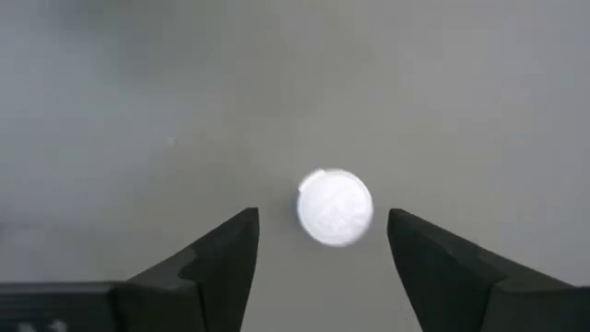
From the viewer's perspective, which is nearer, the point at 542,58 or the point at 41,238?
the point at 41,238

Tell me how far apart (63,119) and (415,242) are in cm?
17.7

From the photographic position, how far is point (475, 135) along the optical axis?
17.5cm

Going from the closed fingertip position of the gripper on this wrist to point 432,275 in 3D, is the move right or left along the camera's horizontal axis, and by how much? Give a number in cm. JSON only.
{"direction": "right", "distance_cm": 2.5}

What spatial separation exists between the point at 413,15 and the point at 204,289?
18.8 centimetres

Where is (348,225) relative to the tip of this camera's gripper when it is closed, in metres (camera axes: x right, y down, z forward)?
(0.007, 0.000, -0.010)

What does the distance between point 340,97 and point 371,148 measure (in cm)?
3.3

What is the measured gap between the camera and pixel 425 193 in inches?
6.65

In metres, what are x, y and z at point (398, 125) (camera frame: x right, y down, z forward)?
(0.058, -0.025, 0.171)

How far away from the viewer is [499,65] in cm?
18.0

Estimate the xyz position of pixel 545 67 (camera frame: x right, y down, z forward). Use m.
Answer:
(0.153, -0.063, 0.182)

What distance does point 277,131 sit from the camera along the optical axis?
16.4 centimetres

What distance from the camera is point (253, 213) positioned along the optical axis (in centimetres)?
10.0

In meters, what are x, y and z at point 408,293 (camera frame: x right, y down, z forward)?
(0.034, 0.038, 0.091)

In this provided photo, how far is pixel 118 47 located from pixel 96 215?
9.0 cm

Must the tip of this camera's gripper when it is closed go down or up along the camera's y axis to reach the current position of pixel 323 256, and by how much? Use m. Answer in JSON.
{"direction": "down", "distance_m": 0.028}

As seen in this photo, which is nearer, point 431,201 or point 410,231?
point 410,231

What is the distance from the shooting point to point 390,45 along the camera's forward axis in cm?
17.5

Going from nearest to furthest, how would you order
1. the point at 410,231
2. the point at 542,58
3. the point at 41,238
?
the point at 410,231 < the point at 41,238 < the point at 542,58

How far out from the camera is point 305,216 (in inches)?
3.89

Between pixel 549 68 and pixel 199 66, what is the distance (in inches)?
8.30

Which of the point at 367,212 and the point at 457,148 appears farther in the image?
the point at 457,148

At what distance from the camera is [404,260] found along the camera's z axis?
9.3cm

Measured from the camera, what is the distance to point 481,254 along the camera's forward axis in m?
0.070

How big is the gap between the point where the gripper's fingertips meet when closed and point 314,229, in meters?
0.012

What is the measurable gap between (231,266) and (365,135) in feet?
0.384

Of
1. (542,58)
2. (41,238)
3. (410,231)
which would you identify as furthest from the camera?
(542,58)
